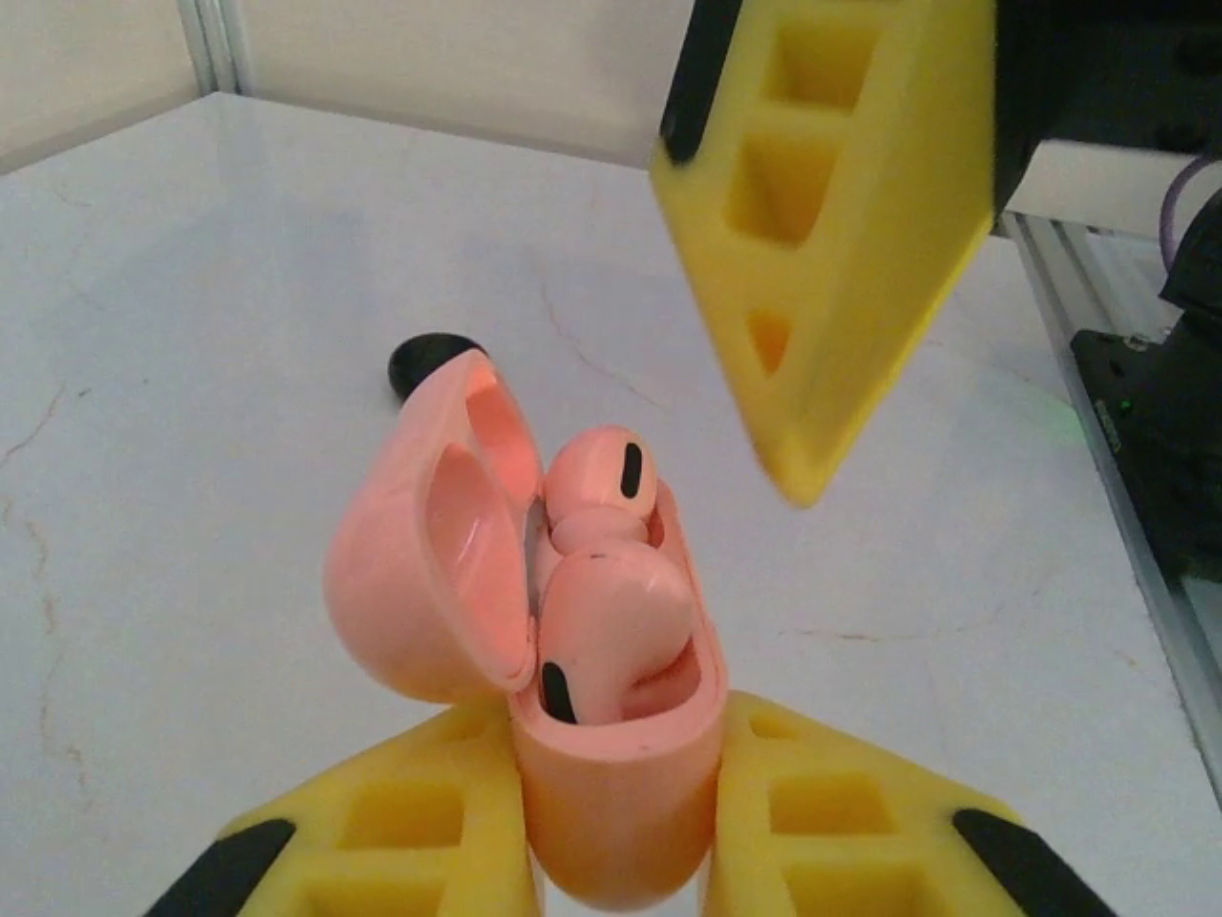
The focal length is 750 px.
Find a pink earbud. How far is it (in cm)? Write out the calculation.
Position in the image: (617, 610)
Edges: (545, 575), (684, 575)
Apparent span = 684 − 545 = 139 px
True span ≈ 1.4 cm
Distance from the camera = focal length × true span / apparent span = 750 × 1.4 / 139 = 7.6 cm
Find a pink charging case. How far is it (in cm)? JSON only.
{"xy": [426, 558], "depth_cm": 6.0}
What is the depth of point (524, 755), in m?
0.07
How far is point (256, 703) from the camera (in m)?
0.24
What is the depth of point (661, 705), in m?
0.07
